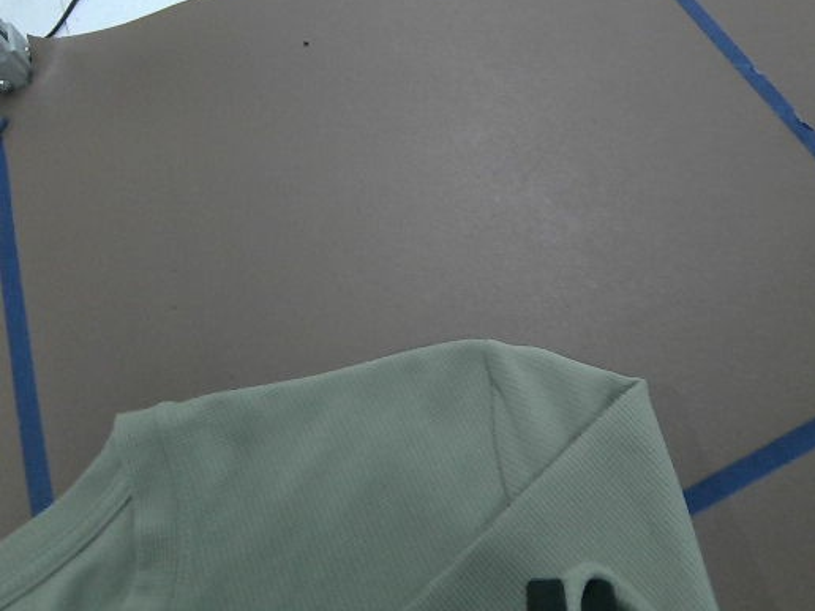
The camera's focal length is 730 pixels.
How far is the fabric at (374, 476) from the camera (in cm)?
30.8
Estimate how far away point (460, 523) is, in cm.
29.2
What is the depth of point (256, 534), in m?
0.29
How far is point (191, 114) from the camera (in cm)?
41.9
